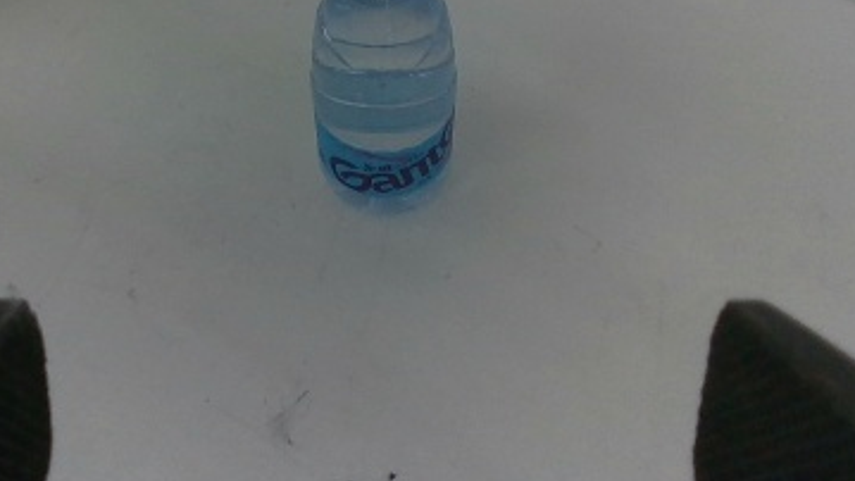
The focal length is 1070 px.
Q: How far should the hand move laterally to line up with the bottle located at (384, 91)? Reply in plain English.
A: Measured left/right from the fingertips, the bottle located at (384, 91) sits 2.3cm right.
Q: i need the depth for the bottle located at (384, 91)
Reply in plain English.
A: The image puts the bottle located at (384, 91) at a depth of 45.0cm.
